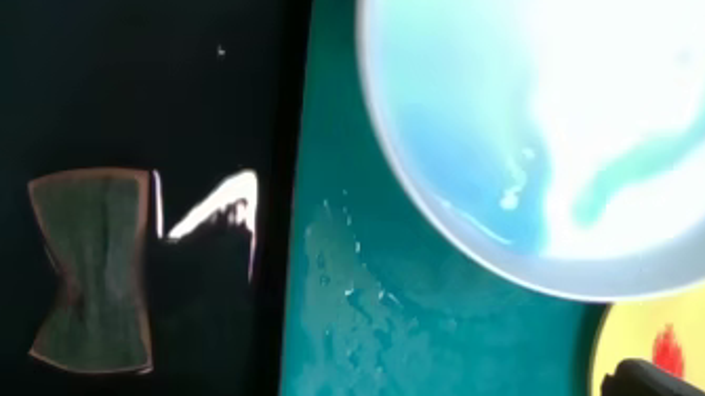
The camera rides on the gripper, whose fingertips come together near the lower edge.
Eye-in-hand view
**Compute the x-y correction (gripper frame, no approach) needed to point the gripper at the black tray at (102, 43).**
left by 8.4 centimeters, down by 3.1 centimeters

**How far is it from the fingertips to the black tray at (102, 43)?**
27.1 centimeters

